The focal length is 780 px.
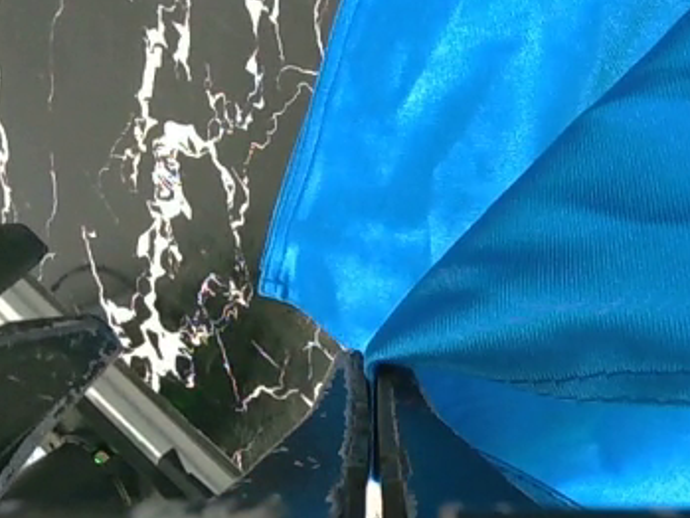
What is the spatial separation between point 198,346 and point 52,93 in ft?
0.45

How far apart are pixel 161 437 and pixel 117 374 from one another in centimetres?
4.2

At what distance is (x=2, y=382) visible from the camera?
18.2 centimetres

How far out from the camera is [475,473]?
0.279 feet

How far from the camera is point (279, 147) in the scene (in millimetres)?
290

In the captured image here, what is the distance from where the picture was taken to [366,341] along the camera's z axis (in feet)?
0.95

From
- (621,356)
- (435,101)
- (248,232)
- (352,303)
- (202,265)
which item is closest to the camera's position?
(621,356)

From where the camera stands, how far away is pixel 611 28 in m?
0.20

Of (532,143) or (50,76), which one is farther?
(50,76)

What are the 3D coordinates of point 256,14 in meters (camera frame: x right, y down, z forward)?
(-0.031, -0.086, 0.274)

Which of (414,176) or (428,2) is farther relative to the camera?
(414,176)

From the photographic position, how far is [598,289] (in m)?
0.21

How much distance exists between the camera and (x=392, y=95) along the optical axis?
0.814 ft

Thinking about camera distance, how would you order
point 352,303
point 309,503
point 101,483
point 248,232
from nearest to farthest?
point 309,503, point 352,303, point 248,232, point 101,483

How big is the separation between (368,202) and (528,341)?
2.99 inches

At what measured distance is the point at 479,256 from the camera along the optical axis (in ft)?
0.78

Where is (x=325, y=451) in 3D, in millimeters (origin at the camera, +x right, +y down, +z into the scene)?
(-2, 23, 93)

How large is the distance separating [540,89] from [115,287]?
0.26m

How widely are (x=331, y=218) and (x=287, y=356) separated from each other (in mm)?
78

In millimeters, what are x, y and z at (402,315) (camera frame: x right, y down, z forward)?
(20, 19, 263)

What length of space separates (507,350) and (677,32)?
10.1 centimetres

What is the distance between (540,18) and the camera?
209mm

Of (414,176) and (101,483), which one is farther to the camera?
(101,483)
